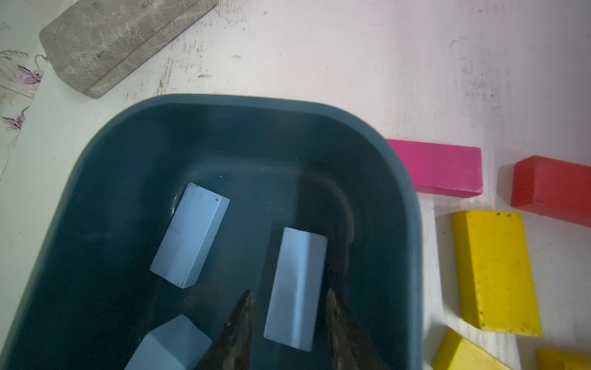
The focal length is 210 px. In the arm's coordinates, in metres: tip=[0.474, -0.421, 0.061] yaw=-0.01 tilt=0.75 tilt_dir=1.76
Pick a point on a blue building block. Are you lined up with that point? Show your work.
Blue building block: at (296, 289)
Where the gripper would land if lowered straight down: (301, 285)
Error right in the picture ≈ -0.004 m
Error up in the picture ≈ -0.002 m
Picture right, in the arm's axes = (cos(yaw), sin(yaw)) = (cos(-0.01), sin(-0.01)) = (1.000, -0.010)
Picture up, in the arm's axes = (-sin(yaw), cos(yaw)) = (0.010, 1.000)
Move = error right × picture right + error up × picture up = -0.004 × (1.000, -0.010) + (-0.002) × (0.010, 1.000) = (-0.004, -0.002) m
New position = tip + move = (0.474, -0.421) + (-0.004, -0.002) = (0.470, -0.423) m
Distance to move = √((-0.004)² + (-0.002)²) = 0.004 m
Lined up (within 0.02 m)? 0.004 < 0.02, so yes
